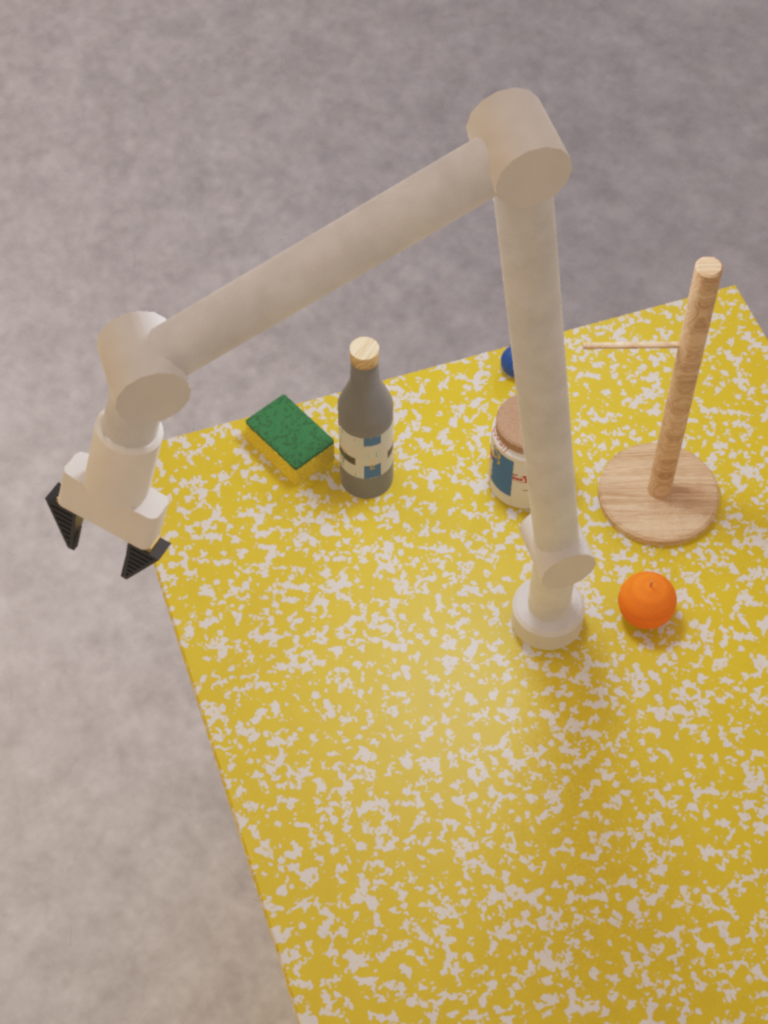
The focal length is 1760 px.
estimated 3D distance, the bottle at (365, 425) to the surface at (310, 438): 0.4 ft
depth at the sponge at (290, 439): 6.5 ft
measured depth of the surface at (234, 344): 4.3 ft
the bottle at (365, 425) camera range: 6.1 ft
